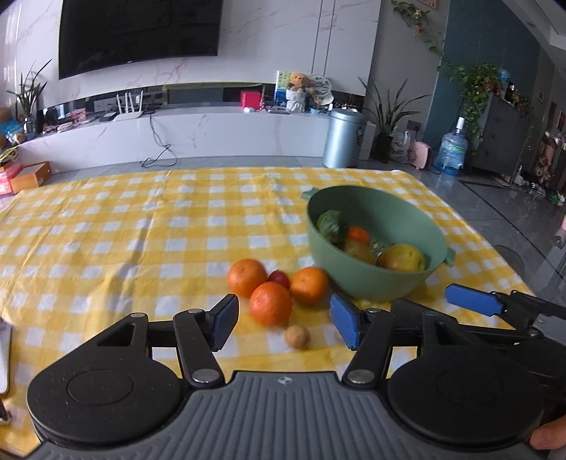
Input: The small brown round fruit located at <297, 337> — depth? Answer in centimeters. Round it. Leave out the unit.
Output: 24
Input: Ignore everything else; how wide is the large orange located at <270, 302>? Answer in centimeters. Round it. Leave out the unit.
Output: 4
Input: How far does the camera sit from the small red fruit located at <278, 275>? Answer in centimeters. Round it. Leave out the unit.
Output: 31
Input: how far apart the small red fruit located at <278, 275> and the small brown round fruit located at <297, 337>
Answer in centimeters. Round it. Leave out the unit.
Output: 8
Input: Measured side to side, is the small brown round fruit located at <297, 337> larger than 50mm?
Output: nope
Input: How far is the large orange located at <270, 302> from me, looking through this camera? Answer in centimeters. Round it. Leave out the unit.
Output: 26
